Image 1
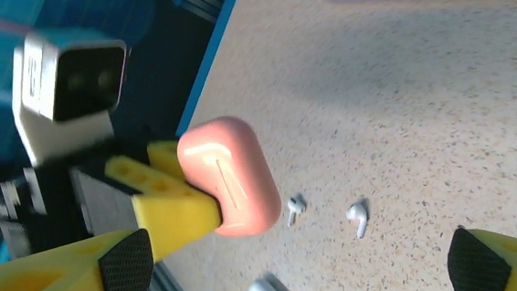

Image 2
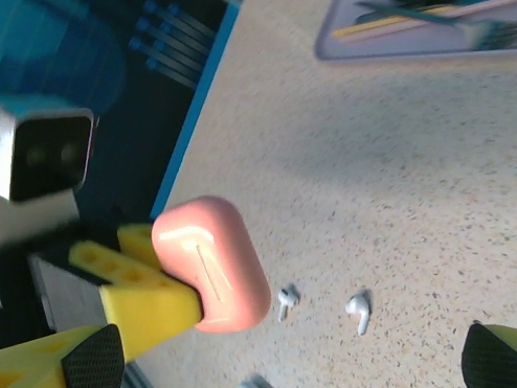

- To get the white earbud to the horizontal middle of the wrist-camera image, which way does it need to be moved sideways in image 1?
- Left.
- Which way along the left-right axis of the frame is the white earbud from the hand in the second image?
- Right.
